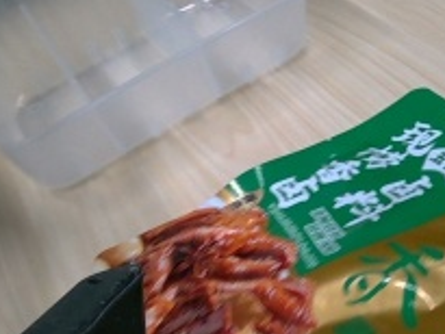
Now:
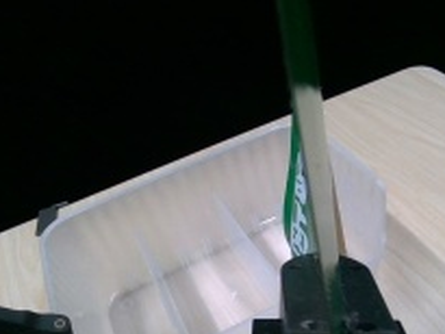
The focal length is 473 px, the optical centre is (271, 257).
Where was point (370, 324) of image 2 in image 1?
on the gripper
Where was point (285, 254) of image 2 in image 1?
[207, 38]
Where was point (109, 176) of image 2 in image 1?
hidden
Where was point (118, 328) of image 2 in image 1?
[29, 131]
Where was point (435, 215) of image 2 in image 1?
out of view
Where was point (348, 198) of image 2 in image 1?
out of view
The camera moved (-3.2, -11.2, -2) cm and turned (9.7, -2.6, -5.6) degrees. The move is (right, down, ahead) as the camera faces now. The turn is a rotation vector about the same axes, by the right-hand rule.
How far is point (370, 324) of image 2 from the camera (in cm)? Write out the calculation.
Match in image 1: it moves with the camera, so can't triangulate
Depth ≈ 7.9 cm
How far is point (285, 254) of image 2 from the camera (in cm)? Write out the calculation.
Match in image 1: (207, 38)
Lens distortion: small
Corrected for the turn = (207, 38) rotated by (-9.7, 2.6, 5.6) degrees = (248, 126)
Shift in y = 126 − 254 = -128 px
Pixels from centre = 126 − 257 = -131 px
Depth = (focal length × move down − pixels from centre × move ahead) ÷ shift = (473 × (-11.2) − (-131) × (-2)) ÷ (-128) = (-5297.6 − 262) ÷ (-128) = -5559.6 ÷ (-128) = 43.4 cm
